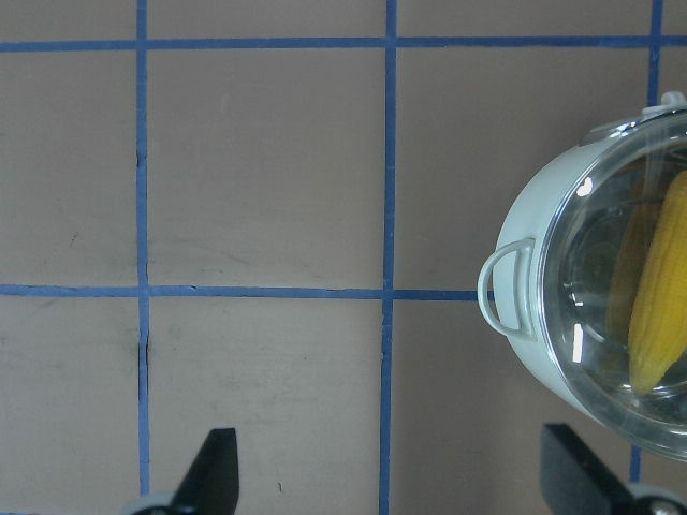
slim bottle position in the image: no slim bottle visible
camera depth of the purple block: purple block not visible
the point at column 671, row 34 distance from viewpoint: 45.2 centimetres
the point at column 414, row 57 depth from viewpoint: 46.4 centimetres
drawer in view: false
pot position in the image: column 520, row 231
